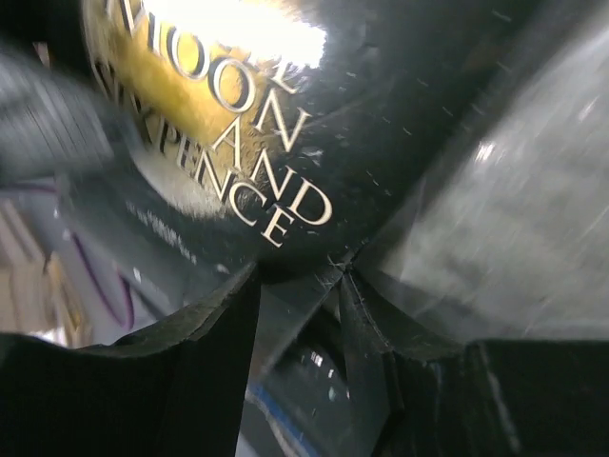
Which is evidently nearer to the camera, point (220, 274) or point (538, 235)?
point (538, 235)

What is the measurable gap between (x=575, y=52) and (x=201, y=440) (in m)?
0.116

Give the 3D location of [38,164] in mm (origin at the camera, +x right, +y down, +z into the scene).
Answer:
(-95, -22, 128)

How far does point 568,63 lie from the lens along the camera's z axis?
3.22 inches

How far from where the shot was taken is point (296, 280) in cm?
16.3

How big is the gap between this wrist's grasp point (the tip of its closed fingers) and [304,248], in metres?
0.011

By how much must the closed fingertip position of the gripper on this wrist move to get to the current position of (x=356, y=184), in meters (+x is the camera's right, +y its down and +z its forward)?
(0.021, -0.033, -0.018)

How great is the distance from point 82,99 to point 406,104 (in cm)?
10.5

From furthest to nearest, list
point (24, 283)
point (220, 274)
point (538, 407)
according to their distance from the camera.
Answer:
point (24, 283) > point (220, 274) > point (538, 407)

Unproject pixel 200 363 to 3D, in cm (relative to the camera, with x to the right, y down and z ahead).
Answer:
(-2.2, 2.7, 7.4)

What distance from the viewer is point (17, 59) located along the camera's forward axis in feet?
0.377

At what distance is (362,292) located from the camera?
10.9cm

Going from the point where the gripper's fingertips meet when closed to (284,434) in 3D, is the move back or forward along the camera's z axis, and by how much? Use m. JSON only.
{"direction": "forward", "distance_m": 0.059}

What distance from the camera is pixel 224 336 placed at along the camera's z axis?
0.302ft

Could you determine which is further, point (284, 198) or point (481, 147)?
point (284, 198)

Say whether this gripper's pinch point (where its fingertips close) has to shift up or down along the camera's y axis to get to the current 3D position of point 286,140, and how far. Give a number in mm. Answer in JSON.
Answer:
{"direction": "up", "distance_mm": 51}

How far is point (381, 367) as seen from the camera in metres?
0.061

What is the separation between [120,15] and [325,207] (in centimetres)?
11.6

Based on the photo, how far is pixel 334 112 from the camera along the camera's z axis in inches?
4.95

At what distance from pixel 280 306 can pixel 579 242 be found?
12.1 centimetres

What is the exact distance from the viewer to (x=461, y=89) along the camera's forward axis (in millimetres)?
100

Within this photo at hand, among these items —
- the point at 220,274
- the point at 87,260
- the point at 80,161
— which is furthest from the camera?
the point at 87,260

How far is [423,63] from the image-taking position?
0.339 ft

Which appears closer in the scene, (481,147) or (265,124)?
(481,147)

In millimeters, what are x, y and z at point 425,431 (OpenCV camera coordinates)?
(15, 27, 49)

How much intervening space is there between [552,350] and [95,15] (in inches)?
7.60
